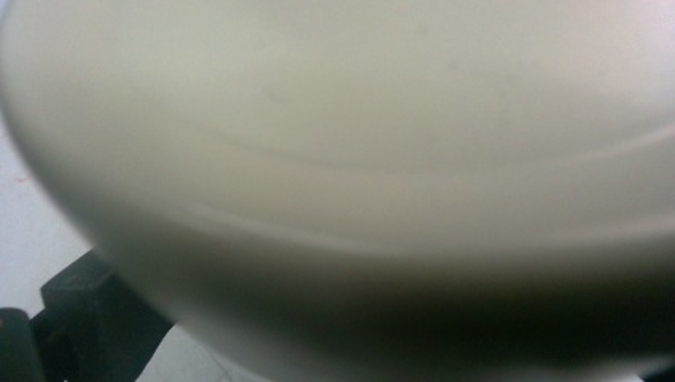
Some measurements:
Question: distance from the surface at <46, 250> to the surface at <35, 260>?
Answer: 5 mm

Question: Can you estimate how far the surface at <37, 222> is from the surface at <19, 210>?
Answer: 14 mm

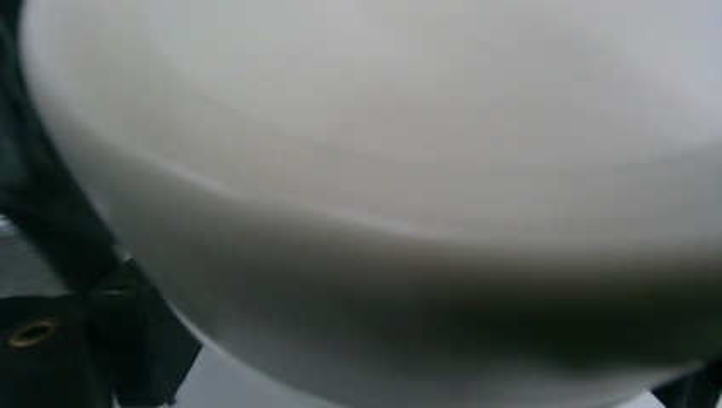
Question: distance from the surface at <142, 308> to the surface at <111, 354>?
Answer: 8 mm

